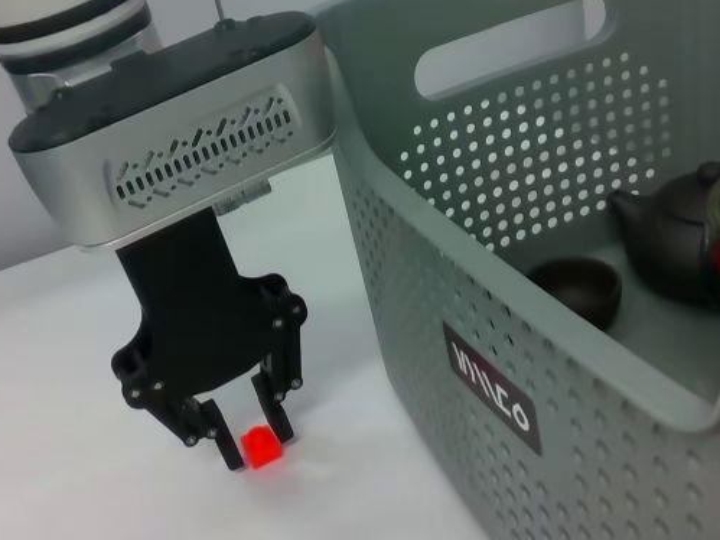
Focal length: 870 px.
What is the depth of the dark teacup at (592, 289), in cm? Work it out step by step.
True size ≈ 4.4 cm
Endpoints: (553, 260), (618, 308)
Size in pixels = √((618 − 553)² + (308 − 260)²) = 81 px
Distance from the camera = focal length × true size ÷ size in pixels = 870 × 4.4 ÷ 81 = 47.3 cm
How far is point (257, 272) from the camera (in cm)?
57.4
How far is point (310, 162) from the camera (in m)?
0.708
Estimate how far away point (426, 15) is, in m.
0.417
